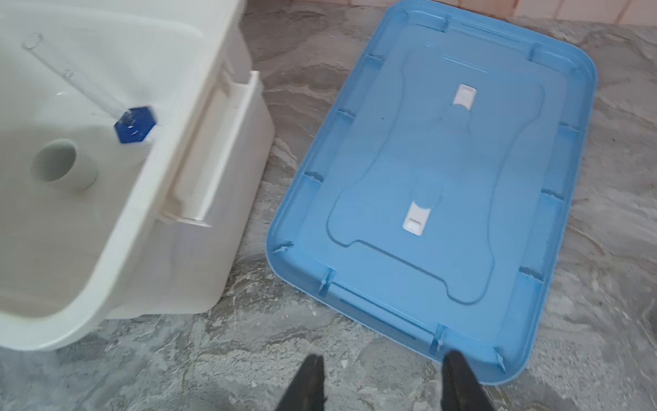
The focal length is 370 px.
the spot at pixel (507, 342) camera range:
30.5cm
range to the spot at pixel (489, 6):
40.4cm
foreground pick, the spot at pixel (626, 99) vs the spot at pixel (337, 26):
the spot at pixel (626, 99)
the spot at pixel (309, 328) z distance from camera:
34.6cm
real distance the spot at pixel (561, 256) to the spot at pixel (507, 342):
8.9cm
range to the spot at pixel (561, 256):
31.9cm
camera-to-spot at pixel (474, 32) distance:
39.7cm
